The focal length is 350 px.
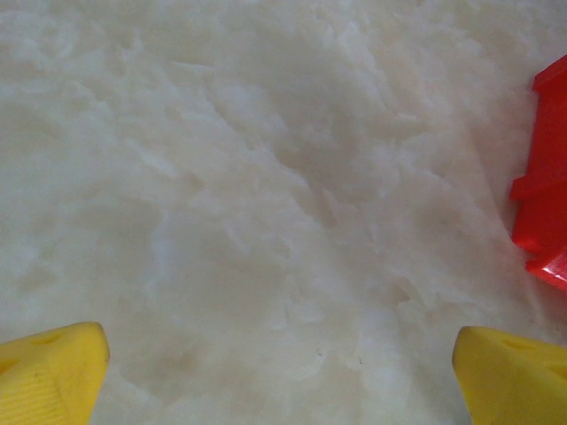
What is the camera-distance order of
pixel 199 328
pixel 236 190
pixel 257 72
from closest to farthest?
pixel 199 328, pixel 236 190, pixel 257 72

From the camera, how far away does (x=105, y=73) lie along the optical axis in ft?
0.577

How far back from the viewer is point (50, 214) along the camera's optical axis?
154mm

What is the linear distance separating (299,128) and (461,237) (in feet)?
0.370

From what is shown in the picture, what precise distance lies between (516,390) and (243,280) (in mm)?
116

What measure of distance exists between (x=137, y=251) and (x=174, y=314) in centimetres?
3.4

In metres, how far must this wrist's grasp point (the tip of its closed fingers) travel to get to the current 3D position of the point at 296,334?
0.076

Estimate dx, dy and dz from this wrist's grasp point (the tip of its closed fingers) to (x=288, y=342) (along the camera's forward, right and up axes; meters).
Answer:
(0.071, 0.004, -0.026)

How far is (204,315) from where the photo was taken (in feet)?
0.520

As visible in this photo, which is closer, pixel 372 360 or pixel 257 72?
pixel 372 360

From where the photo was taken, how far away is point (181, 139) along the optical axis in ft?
0.580

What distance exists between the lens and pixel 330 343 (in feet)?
0.553

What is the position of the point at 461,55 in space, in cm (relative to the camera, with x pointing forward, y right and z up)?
(24.0, 12.7, 11.1)

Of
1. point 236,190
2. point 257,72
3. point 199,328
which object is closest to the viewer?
point 199,328

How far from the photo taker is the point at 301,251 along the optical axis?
177mm

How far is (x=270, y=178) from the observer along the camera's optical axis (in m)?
0.183

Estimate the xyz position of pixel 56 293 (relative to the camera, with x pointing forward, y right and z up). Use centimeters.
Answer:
(14.7, -9.4, -3.3)

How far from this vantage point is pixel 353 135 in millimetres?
202

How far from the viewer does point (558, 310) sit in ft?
0.675

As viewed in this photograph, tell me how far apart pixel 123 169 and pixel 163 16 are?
0.305 feet

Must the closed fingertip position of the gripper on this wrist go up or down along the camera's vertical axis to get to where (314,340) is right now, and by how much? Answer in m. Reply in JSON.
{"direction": "down", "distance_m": 0.026}

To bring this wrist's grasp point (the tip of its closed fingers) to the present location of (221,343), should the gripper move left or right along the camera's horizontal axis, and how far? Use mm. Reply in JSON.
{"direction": "left", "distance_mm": 26}

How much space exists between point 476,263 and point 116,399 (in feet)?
0.644

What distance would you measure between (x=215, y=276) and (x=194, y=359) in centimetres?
3.7

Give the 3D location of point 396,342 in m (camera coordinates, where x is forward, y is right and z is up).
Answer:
(0.177, 0.061, -0.065)

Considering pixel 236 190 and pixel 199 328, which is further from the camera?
pixel 236 190

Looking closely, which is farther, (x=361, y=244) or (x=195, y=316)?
(x=361, y=244)
